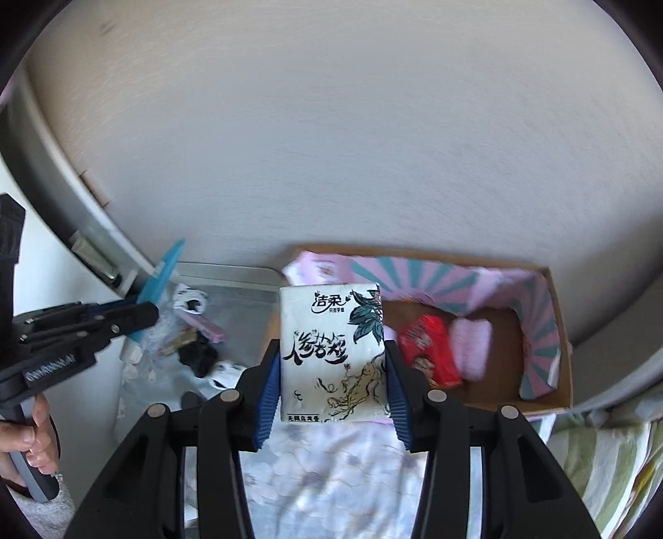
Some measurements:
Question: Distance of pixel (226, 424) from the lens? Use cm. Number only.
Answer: 6.2

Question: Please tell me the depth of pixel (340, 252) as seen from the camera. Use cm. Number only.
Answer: 30.1

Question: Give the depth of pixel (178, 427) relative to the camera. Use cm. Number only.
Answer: 6.1

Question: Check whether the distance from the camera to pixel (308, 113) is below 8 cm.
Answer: Nope

